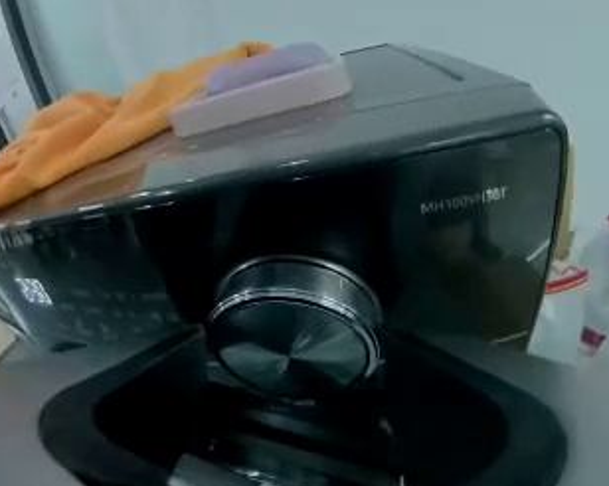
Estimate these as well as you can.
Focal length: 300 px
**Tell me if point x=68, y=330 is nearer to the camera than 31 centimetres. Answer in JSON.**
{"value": true}

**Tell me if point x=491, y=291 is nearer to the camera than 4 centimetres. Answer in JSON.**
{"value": false}

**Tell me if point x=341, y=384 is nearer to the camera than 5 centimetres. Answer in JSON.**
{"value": false}

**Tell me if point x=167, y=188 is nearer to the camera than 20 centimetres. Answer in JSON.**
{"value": true}

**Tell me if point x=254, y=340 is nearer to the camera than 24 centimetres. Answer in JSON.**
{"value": true}

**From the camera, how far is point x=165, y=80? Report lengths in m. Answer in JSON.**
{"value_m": 0.250}

